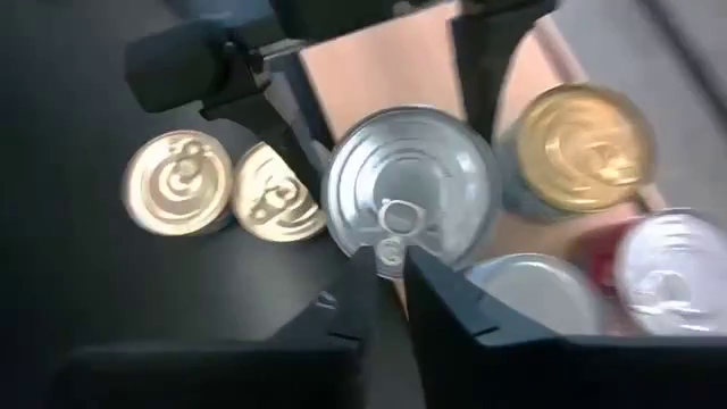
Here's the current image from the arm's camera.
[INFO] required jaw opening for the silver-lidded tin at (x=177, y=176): 9 centimetres.
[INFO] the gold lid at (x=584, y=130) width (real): 9 centimetres.
